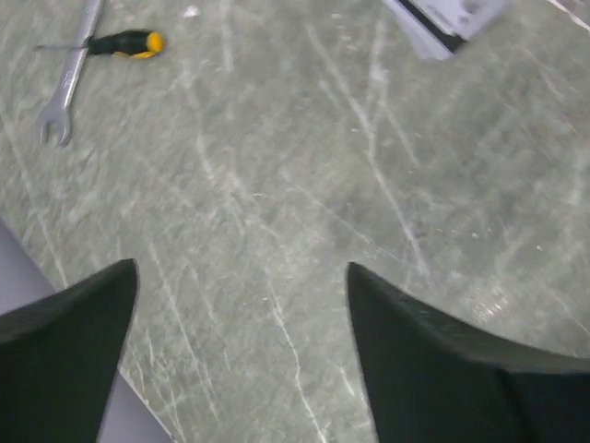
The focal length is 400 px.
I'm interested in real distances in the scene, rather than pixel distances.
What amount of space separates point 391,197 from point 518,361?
27.7 centimetres

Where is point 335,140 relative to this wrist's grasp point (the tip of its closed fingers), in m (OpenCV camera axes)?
(0.054, -0.087, 0.195)

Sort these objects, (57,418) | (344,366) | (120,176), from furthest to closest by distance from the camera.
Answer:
1. (120,176)
2. (344,366)
3. (57,418)

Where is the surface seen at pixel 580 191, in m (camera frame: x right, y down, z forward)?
(0.204, -0.022, 0.304)

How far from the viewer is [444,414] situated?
3.09 inches

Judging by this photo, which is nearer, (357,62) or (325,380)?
(357,62)

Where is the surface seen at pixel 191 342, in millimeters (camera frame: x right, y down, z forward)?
(-105, 123, 394)

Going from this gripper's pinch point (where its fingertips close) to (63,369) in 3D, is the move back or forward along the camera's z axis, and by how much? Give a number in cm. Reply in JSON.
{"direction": "back", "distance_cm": 5.7}

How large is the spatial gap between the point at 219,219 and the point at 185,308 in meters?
0.099

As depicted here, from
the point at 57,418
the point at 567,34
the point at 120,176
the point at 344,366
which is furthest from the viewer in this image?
the point at 120,176

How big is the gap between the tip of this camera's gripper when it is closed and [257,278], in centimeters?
22.6

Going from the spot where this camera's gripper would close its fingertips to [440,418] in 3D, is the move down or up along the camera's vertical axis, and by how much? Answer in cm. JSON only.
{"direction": "down", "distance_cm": 2.0}

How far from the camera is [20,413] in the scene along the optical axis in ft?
0.243

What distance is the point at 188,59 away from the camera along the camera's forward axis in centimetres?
36.9

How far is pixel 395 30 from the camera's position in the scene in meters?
0.325

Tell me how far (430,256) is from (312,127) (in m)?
0.144

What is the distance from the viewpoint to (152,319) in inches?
15.86

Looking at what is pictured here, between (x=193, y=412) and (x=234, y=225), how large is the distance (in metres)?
0.201

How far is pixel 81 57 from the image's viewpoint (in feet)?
1.285

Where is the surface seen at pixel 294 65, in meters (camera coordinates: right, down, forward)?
(-0.001, -0.135, 0.346)

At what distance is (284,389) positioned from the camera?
1.225ft

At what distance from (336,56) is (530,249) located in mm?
214

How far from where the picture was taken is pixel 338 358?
358 millimetres

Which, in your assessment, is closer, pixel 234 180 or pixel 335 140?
pixel 335 140

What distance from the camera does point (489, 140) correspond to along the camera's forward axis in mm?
315

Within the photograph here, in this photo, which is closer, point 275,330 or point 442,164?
point 442,164

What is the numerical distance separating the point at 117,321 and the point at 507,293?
29.6 cm
